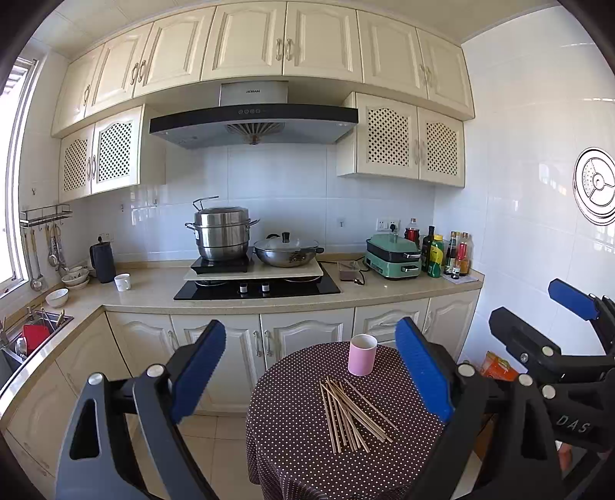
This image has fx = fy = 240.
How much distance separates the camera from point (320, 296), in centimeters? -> 101.9 centimeters, roughly.
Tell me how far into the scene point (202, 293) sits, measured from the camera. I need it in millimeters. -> 1009 millimeters from the camera.
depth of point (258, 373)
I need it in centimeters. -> Depth: 102.7 centimeters.
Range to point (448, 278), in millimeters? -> Close to 1193 millimeters.
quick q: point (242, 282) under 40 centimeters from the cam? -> no
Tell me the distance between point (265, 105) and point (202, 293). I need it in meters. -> Around 0.857 meters, point to point.
